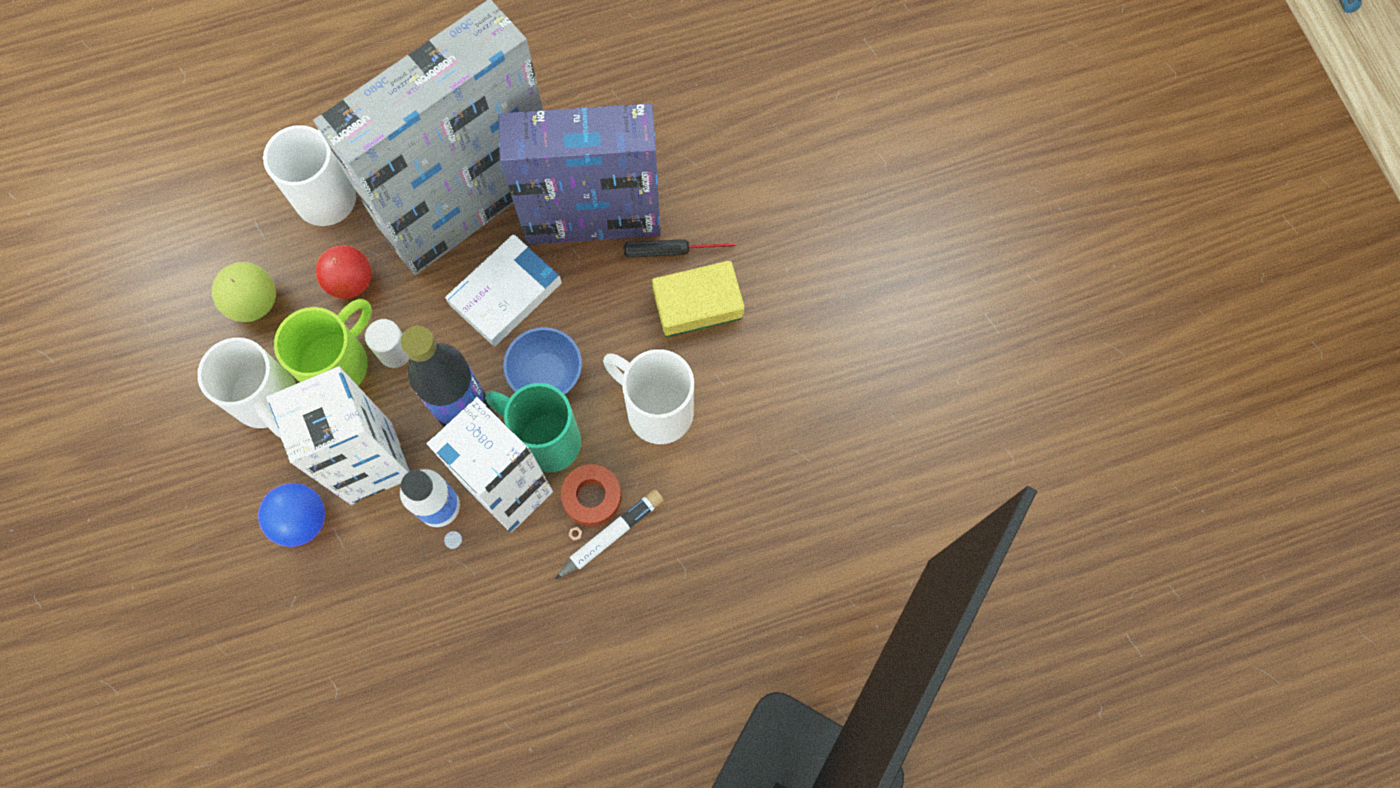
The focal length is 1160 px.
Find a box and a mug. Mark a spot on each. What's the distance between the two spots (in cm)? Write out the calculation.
Box: pixel (582, 172), depth: about 120.1 cm
Mug: pixel (302, 163), depth: about 135.2 cm
Difference across the image: about 34.4 cm
Depth difference = 135.2 - 120.1 = 15.1 cm
Distance = sqrt(difference across the image^2 + depth difference^2) = sqrt(34.4^2 + 15.1^2) = 37.6 cm
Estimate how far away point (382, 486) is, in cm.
126.0
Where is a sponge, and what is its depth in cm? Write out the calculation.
Pixel: (698, 299)
Edge pixels: (657, 308), (738, 289)
Size in the image = sqrt((738 - 657)^2 + (308 - 289)^2) = 83 px
Real size: about 9.5 cm
Distance = focal length * real size / size in the image = 1160 * 9.5 / 83 = 132.8 cm
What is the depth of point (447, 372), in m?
1.141
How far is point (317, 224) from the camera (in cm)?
136.3
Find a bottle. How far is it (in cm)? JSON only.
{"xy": [429, 497], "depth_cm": 117.8}
